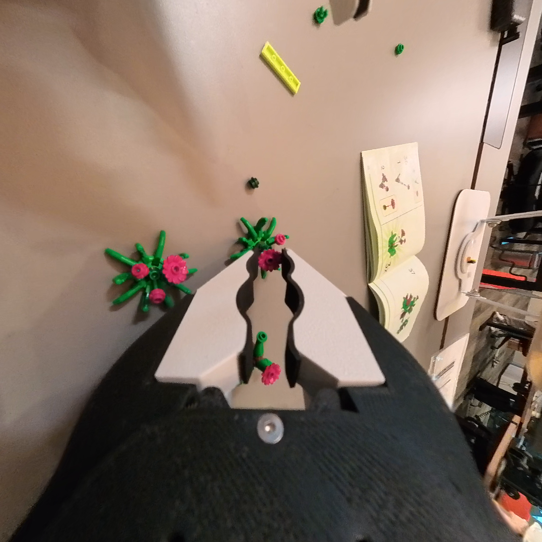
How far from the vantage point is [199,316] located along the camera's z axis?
0.274 ft

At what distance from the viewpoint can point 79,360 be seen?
12.0 cm

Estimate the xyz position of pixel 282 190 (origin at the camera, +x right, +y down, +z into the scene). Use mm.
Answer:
(9, -60, 172)

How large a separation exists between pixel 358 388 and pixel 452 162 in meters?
0.396

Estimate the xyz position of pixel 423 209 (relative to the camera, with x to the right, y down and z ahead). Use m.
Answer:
(0.186, -0.075, 0.277)

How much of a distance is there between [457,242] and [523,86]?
0.332 m

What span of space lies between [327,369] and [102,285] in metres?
0.120

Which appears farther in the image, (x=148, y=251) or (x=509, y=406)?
(x=509, y=406)

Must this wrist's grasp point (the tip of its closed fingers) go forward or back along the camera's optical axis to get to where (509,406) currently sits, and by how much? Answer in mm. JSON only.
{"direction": "forward", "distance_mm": 3321}

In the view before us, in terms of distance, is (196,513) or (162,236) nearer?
(196,513)

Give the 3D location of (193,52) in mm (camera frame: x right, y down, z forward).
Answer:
(-42, -117, 122)

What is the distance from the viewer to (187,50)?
0.394 ft

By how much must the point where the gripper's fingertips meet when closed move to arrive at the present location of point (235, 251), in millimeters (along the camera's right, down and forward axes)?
(-25, 1, 7)

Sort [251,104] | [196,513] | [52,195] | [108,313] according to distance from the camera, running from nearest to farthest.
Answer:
[196,513] → [52,195] → [108,313] → [251,104]

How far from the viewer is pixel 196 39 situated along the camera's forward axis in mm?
121

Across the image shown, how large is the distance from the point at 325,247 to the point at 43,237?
7.35 inches

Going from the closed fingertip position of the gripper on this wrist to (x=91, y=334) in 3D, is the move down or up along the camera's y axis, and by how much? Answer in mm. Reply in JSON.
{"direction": "down", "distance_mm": 48}

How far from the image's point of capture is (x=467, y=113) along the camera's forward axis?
316mm

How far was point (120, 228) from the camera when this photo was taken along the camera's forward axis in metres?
0.119

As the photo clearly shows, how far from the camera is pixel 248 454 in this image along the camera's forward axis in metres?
0.046

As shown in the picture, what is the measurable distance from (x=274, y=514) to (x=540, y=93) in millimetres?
4591

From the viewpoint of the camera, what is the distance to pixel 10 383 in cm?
10.6

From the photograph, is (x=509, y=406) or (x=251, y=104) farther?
(x=509, y=406)

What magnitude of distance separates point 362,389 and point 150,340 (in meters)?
0.066

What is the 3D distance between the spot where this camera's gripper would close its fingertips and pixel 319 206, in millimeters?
73

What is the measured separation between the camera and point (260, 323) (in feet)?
0.606

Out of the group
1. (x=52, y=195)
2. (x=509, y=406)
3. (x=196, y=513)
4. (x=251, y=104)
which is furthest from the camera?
(x=509, y=406)
